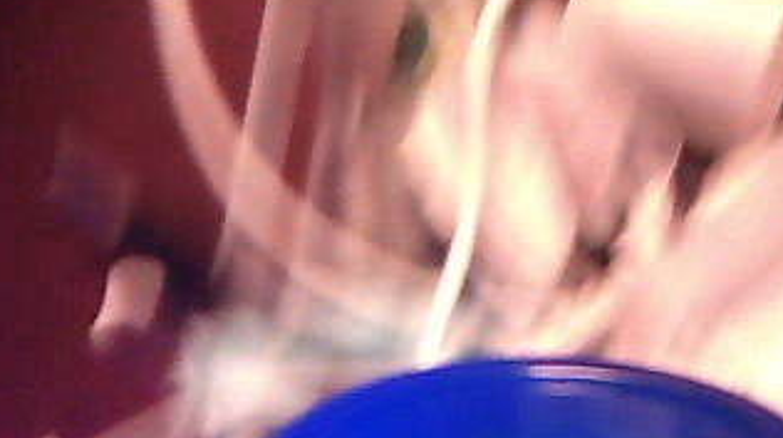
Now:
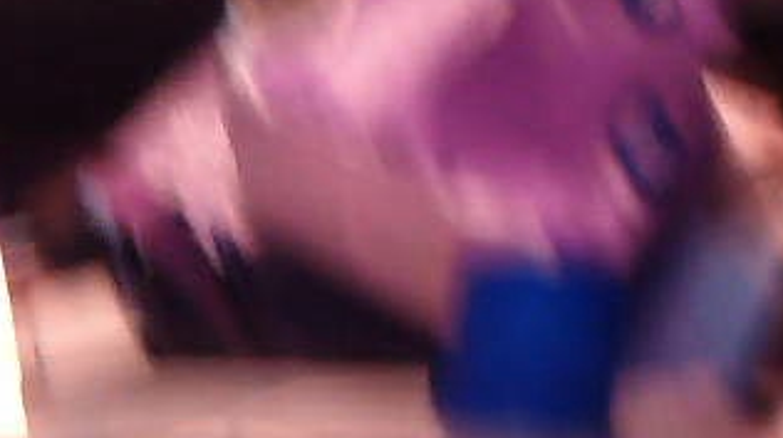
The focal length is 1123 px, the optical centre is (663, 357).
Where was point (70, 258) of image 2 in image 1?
out of view
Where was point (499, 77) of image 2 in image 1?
out of view
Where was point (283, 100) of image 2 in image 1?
out of view
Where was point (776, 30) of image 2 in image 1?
out of view
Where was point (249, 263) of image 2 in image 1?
out of view
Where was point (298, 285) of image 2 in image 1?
out of view
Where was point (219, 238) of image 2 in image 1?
out of view
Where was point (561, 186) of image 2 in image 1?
out of view
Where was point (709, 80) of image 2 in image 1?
out of view
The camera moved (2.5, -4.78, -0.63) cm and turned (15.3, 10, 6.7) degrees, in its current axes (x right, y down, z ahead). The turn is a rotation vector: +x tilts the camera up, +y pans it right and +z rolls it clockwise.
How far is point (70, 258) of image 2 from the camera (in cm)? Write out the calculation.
Same point in image 1: out of view, so can't triangulate
Depth ~ 33.8 cm
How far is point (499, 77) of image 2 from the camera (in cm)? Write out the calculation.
Same point in image 1: out of view, so can't triangulate
Depth ~ 29.4 cm
